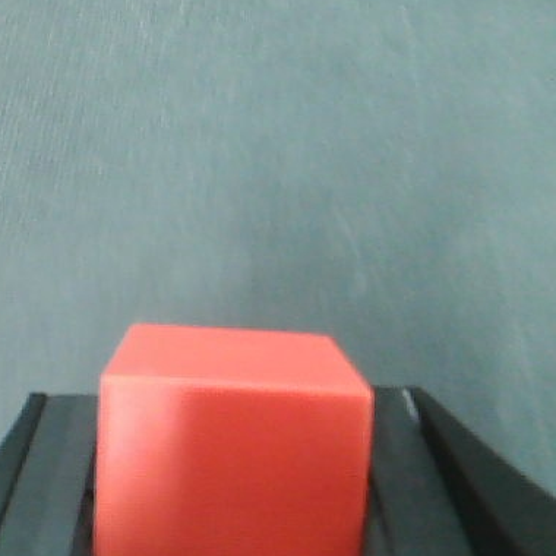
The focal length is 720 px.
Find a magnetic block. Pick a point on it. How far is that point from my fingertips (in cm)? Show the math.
Where the fingertips would meet: at (216, 424), depth ≈ 12.0 cm
Magnetic block: at (234, 442), depth ≈ 8.9 cm
Ahead = object depth − fingertip depth = 8.9 − 12.0 = -3.1 cm
Right of the fingertips ≈ 0.2 cm
Down from the fingertips ≈ -0.6 cm
Straight-line distance = √(ahead² + right² + down²) = √((-3.1)² + 0.2² + (-0.6)²) = 3.2 cm
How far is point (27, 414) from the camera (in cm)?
10.5
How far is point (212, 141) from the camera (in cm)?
28.1
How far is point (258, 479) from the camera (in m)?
0.090
